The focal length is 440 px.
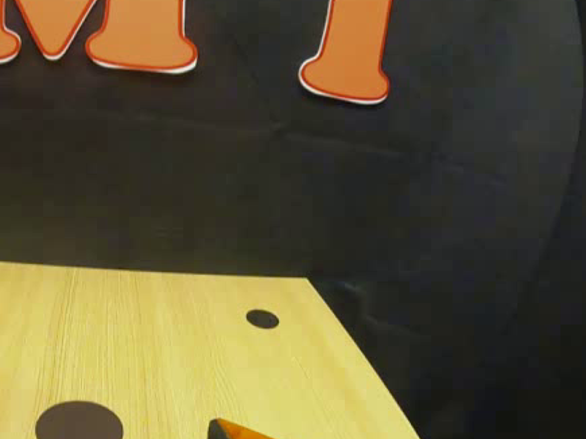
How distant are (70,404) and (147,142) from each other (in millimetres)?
401

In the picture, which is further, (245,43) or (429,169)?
(429,169)

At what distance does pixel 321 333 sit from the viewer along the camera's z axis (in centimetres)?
60.7

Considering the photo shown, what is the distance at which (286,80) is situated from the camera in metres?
0.602

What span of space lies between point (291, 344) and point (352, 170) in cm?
31.4

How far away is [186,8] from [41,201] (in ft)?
1.249

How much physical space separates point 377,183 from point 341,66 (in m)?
0.217

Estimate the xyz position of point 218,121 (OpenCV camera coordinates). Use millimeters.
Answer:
(-97, -154, 593)

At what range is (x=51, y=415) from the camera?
33.1 cm

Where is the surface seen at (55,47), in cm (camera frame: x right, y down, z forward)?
(-28.2, -26.4, 46.5)

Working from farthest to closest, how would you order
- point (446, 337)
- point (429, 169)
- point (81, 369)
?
point (446, 337) > point (429, 169) > point (81, 369)

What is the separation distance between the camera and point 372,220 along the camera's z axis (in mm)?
746

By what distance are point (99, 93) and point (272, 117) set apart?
24.7 centimetres

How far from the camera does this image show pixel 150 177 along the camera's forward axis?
0.592 meters

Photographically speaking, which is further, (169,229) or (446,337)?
(446,337)

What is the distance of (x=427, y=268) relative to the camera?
818 mm

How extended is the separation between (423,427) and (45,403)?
1003 millimetres

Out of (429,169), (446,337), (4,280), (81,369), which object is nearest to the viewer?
(81,369)

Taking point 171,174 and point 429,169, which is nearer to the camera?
point 171,174

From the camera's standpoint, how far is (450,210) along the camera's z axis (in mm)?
793

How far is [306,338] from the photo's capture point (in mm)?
585

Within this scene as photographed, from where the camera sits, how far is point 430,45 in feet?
2.161

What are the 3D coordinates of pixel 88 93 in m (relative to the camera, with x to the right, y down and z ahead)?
(-0.258, -0.197, 0.510)
